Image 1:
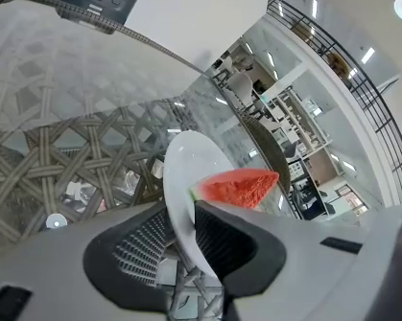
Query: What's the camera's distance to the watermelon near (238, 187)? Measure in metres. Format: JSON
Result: {"answer_m": 0.147}
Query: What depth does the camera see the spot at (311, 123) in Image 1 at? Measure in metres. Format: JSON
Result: {"answer_m": 3.549}
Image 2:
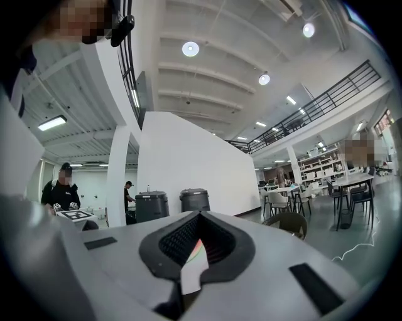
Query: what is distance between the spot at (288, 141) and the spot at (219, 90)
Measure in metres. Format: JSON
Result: {"answer_m": 4.344}
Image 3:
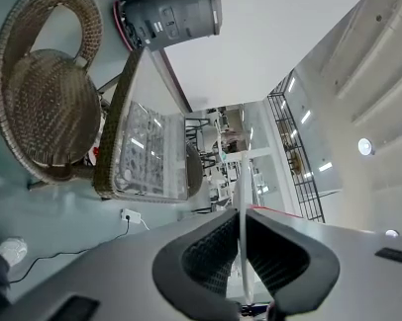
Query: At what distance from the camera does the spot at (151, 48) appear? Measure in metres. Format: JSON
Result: {"answer_m": 1.353}
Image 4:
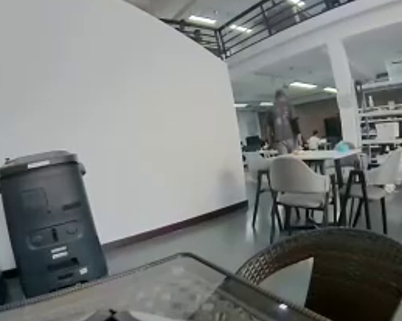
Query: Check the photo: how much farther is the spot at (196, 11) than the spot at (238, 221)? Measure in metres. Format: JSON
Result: {"answer_m": 3.790}
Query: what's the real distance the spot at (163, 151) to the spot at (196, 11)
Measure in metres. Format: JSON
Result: {"answer_m": 5.884}
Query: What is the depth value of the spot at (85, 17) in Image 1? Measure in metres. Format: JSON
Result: {"answer_m": 0.124}
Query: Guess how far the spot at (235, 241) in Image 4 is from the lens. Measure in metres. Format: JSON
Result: {"answer_m": 2.182}
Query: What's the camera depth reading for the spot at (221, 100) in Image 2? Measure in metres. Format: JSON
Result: {"answer_m": 5.025}
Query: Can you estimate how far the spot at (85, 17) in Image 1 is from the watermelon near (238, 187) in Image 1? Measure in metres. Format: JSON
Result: {"answer_m": 0.360}
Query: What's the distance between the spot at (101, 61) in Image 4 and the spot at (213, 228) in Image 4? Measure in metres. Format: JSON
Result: {"answer_m": 2.084}
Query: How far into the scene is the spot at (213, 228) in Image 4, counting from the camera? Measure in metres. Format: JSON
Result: {"answer_m": 2.568}
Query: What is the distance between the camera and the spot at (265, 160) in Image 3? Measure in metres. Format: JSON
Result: {"answer_m": 5.059}
